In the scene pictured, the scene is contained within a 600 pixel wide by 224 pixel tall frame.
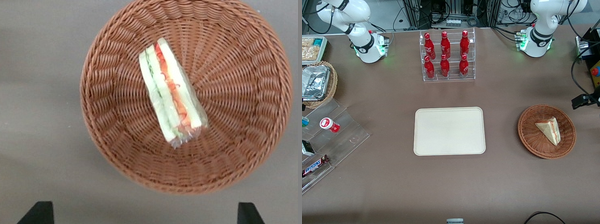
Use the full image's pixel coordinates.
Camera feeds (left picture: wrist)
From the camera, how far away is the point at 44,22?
48.1cm

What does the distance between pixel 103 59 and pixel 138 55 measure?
5.3cm

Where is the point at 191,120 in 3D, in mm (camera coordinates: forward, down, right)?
(364, 10, 51)

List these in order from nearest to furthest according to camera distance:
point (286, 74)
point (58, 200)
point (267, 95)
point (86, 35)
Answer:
point (286, 74), point (267, 95), point (86, 35), point (58, 200)

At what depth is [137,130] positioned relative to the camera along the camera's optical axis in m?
0.493

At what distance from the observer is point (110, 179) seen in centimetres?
53.3

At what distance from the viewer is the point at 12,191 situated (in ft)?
1.824

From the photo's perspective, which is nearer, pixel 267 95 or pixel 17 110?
pixel 267 95

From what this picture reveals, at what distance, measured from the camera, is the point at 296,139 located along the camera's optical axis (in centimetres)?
48.4

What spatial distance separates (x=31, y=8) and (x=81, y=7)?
0.254 feet

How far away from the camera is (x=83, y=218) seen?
55.5cm

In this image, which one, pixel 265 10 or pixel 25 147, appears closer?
pixel 265 10

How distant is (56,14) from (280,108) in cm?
35.4

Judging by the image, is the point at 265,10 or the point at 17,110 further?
the point at 17,110

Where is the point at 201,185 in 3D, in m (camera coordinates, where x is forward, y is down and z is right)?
(0.462, 0.110, 0.078)

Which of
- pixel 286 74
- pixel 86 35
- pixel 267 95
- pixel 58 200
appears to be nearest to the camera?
pixel 286 74

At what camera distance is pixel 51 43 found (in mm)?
488

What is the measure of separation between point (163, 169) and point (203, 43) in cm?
20.0

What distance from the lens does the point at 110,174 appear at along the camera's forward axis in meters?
0.530

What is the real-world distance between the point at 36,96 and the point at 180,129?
0.265m

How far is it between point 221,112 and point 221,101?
1.6cm

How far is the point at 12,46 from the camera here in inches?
19.50

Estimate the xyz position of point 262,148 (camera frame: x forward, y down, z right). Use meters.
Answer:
(0.435, 0.052, 0.161)
